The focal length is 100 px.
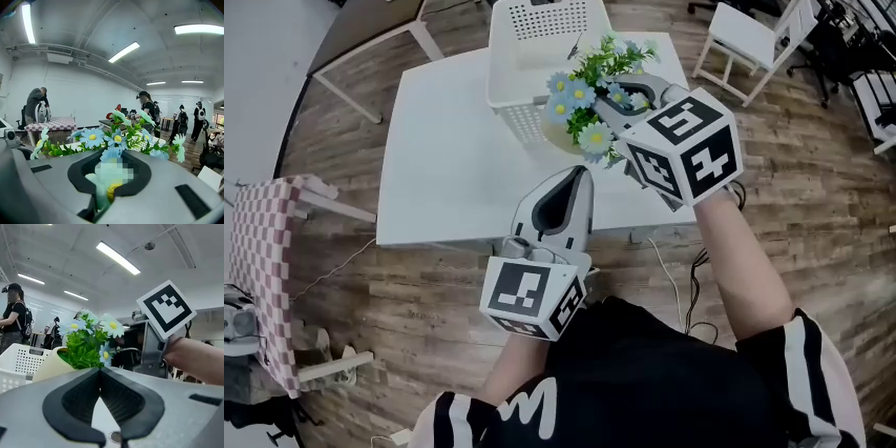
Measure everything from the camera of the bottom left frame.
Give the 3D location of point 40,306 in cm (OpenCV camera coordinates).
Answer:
(-361.2, -141.5, 415.4)

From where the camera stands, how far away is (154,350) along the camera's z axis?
0.122 metres

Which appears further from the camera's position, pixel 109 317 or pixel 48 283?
pixel 48 283

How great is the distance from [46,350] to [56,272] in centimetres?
479.2

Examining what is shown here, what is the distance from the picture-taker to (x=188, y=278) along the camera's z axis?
7.390 ft

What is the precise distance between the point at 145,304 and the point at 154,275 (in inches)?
156.93

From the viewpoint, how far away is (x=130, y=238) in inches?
71.94

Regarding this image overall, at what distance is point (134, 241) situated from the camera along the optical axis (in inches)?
74.56

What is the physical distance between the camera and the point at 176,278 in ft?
8.319

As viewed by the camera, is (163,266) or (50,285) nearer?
(163,266)

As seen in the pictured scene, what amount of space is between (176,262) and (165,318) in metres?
3.483

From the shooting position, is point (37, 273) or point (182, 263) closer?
point (182, 263)

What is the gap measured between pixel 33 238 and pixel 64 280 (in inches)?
93.74

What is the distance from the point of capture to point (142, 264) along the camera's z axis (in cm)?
271.7

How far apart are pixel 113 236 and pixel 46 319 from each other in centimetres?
466.0

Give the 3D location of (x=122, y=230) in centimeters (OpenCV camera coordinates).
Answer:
(33.5, -248.8, 162.3)

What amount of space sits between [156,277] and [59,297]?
4808 millimetres

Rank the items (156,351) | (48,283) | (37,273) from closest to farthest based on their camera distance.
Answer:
(156,351), (37,273), (48,283)

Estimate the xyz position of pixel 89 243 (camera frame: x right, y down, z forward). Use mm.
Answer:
(-591, -2697, 2123)

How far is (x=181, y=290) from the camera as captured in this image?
2459mm

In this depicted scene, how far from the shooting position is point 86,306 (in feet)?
18.851

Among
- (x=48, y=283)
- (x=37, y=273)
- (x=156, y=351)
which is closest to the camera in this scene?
(x=156, y=351)

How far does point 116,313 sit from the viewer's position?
15.225ft
